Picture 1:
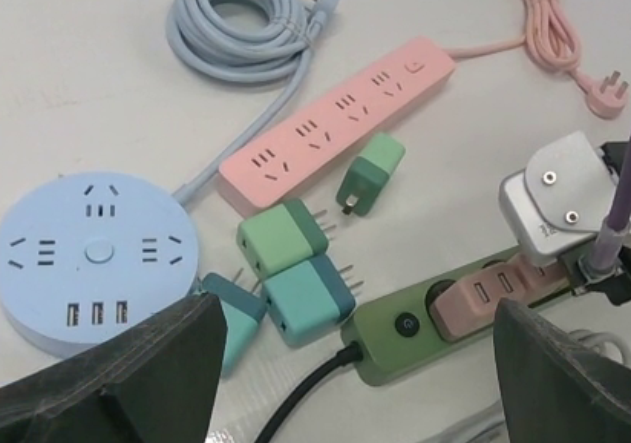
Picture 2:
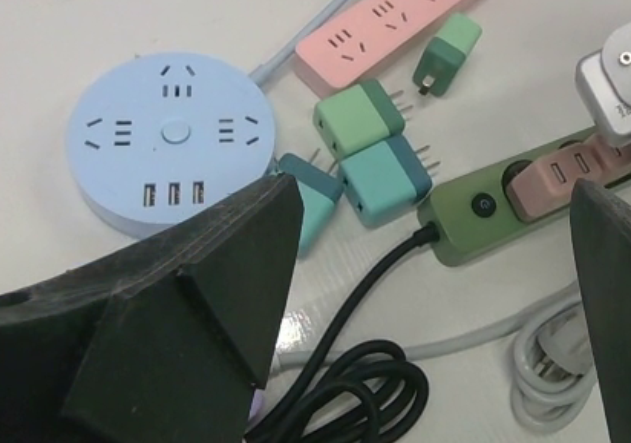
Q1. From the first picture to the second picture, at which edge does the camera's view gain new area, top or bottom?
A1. bottom

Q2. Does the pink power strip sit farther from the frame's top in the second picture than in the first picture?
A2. no

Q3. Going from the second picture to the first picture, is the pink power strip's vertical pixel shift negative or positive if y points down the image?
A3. positive

